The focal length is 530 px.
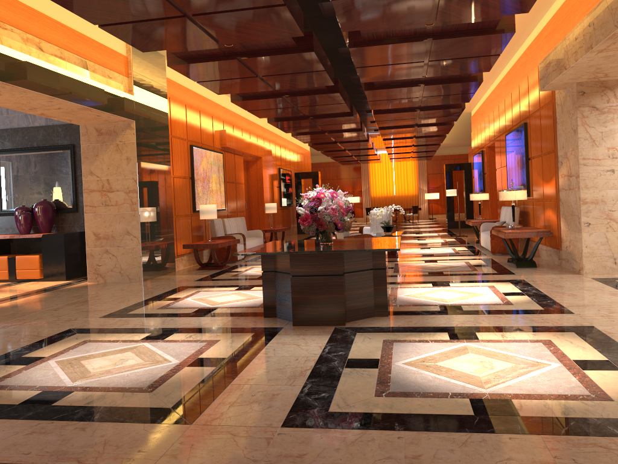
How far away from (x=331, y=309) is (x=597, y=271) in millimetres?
4543

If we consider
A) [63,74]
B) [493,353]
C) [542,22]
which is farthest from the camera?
[542,22]

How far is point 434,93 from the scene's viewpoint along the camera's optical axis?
35.2ft

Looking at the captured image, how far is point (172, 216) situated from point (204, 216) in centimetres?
62

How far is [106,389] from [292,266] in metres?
2.12

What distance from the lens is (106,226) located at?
9.22 metres

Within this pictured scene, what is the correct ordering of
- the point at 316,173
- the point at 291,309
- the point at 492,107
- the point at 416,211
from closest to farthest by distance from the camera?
the point at 291,309, the point at 492,107, the point at 316,173, the point at 416,211

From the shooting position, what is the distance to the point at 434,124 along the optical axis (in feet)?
51.0

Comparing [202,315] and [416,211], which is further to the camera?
[416,211]

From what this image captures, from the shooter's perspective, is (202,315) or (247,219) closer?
(202,315)

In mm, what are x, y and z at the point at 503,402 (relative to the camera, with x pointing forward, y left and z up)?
(3072, -1118, -1099)

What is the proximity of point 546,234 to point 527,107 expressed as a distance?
3091 mm

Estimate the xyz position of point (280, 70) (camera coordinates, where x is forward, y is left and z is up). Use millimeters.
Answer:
(8295, 445, 2172)

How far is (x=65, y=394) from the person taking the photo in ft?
11.6

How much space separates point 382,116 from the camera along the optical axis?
13244 mm

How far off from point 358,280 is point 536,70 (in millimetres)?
6302

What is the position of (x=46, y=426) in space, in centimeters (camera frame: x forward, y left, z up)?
(303, 149, -122)

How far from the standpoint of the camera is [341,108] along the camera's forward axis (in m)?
11.9

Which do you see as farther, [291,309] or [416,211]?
[416,211]

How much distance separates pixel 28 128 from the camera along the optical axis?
34.8 feet

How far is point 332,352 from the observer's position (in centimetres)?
425

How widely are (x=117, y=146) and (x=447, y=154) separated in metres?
25.5

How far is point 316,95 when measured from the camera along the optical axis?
10.4m
